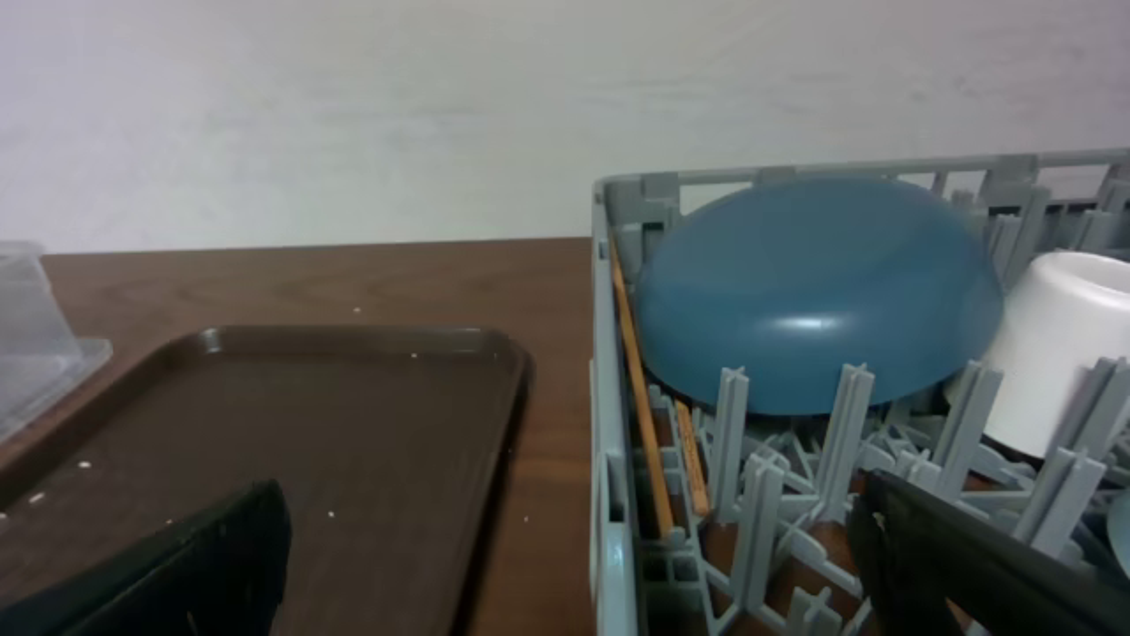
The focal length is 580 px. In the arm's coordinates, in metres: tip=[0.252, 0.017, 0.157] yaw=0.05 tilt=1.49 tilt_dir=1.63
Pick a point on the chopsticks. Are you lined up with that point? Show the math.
Chopsticks: at (645, 416)
Going straight down, the gripper lands: below the picture
Error right in the picture ≈ 0.034 m
Error up in the picture ≈ 0.186 m
Picture right, in the arm's axes = (cos(yaw), sin(yaw)) = (cos(0.05), sin(0.05)) = (0.999, 0.050)
Picture up, in the arm's axes = (-sin(yaw), cos(yaw)) = (-0.050, 0.999)
Move = error right × picture right + error up × picture up = 0.034 × (0.999, 0.050) + 0.186 × (-0.050, 0.999) = (0.025, 0.188) m
New position = tip + move = (0.252, 0.017) + (0.025, 0.188) = (0.277, 0.205) m
Distance to move = √(0.025² + 0.188²) = 0.190 m
Lined up (within 0.02 m)? 0.190 ≥ 0.02, so no
